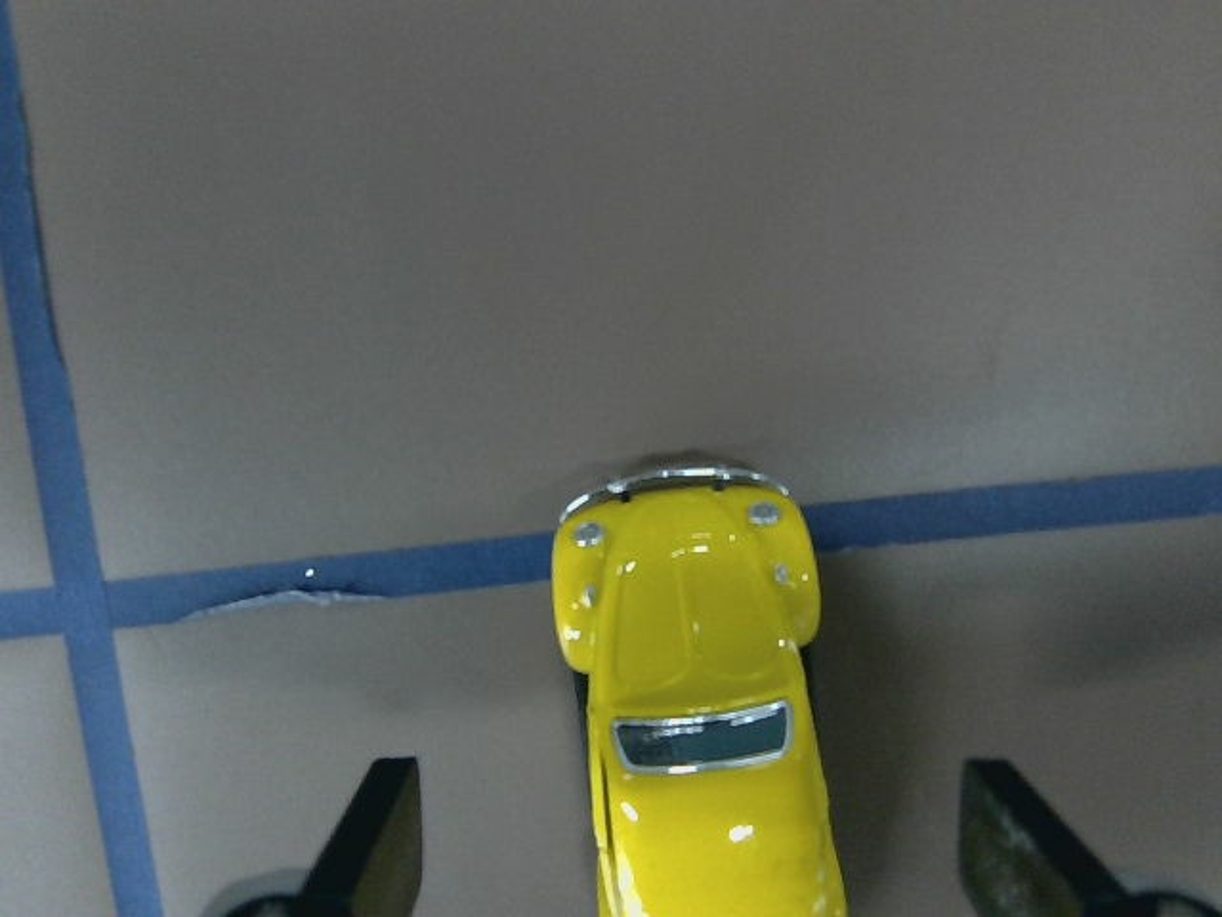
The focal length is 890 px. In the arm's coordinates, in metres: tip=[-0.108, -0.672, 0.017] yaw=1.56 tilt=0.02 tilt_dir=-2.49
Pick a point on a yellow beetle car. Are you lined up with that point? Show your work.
Yellow beetle car: at (684, 577)
Where the gripper would land: (684, 779)
Offset right in the picture: about 0.001 m
Offset up in the picture: about 0.038 m
Picture right, in the arm's axes = (cos(yaw), sin(yaw)) = (cos(1.56), sin(1.56)) = (0.011, 1.000)
Picture up, in the arm's axes = (-sin(yaw), cos(yaw)) = (-1.000, 0.011)
Move = offset right * picture right + offset up * picture up = 0.001 * (0.011, 1.000) + 0.038 * (-1.000, 0.011) = (-0.038, 0.001) m
New position = tip + move = (-0.108, -0.672) + (-0.038, 0.001) = (-0.146, -0.671) m
Distance to move = sqrt((-0.038)^2 + 0.001^2) = 0.038 m
Lined up (within 0.02 m)? 0.038 >= 0.02, so no
